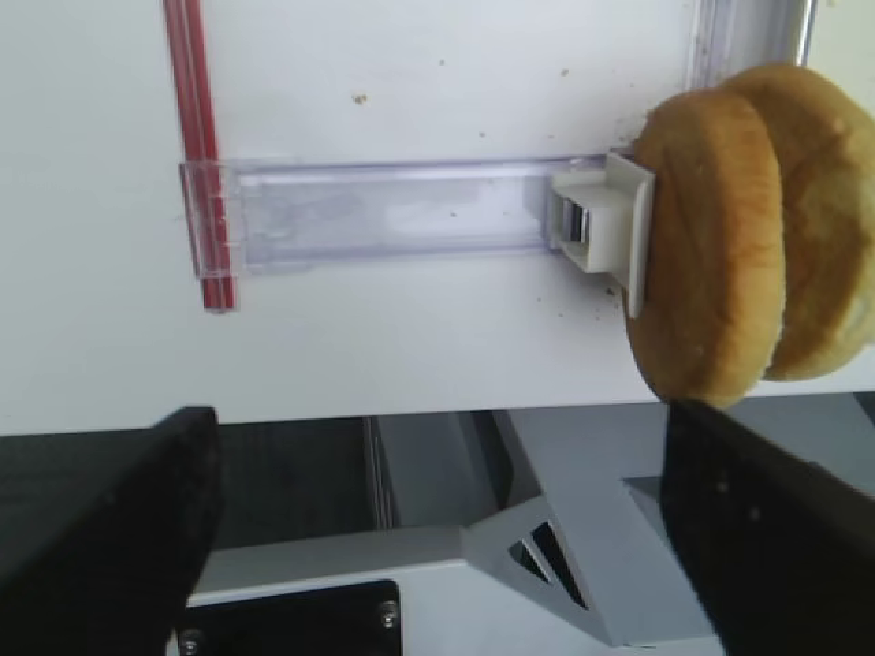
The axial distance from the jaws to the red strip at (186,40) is 5 inches.
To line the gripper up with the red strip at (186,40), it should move 3 inches to the left and 3 inches up.
